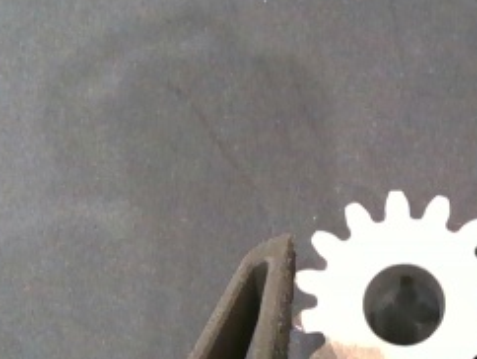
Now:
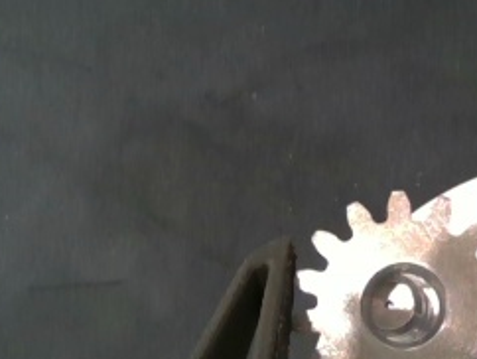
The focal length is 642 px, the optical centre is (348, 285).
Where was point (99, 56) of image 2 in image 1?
out of view
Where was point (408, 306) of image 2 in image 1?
moved
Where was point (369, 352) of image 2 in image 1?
moved
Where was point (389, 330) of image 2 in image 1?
moved
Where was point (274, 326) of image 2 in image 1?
on the gripper
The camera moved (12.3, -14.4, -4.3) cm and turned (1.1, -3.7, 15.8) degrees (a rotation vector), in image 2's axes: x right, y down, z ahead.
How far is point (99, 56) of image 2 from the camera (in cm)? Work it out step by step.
In image 1: out of view, so can't triangulate
Depth by eye ≈ 18.7 cm
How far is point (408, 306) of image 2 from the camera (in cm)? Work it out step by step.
In image 1: it moved, so can't triangulate
Depth by eye ≈ 11.7 cm
